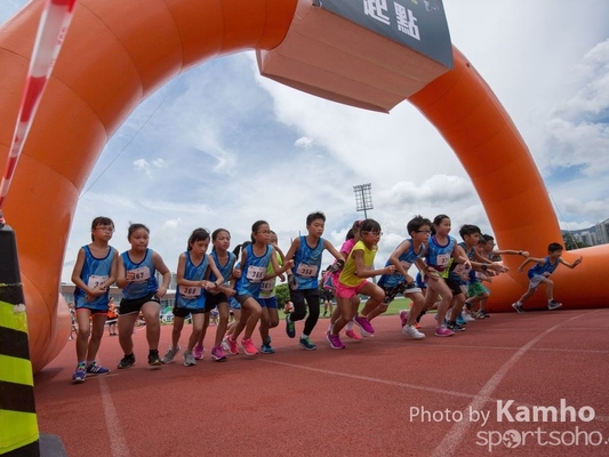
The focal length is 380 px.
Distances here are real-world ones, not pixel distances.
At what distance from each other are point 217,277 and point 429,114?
223 inches

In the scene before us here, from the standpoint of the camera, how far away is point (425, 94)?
7.58 meters

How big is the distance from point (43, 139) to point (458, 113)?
23.0ft

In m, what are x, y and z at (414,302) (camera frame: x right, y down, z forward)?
(1.59, 1.06, 5.50)

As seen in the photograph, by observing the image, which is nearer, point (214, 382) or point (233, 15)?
point (214, 382)

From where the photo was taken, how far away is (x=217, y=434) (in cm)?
216

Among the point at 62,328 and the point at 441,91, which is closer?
the point at 62,328

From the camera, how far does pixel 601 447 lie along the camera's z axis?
5.40 ft

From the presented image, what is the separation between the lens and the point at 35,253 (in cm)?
353

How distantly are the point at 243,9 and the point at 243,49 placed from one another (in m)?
0.72

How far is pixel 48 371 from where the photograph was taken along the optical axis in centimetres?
573

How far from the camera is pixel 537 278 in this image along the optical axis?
26.3ft

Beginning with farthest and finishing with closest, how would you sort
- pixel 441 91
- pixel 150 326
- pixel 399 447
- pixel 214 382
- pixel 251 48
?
pixel 441 91
pixel 251 48
pixel 150 326
pixel 214 382
pixel 399 447

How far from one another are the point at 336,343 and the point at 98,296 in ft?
9.96

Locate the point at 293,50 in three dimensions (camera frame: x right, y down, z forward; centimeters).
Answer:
(-17, -270, 585)

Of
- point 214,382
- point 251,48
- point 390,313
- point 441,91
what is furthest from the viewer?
point 390,313

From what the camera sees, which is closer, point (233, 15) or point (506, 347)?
point (506, 347)

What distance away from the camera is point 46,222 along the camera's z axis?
3633 millimetres

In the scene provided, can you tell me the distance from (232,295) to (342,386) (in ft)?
7.63

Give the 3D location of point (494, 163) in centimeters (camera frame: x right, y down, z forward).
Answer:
(402, -136, 800)

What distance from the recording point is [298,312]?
5353 millimetres

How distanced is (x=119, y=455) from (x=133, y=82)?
379 cm

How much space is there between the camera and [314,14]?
5.37 meters
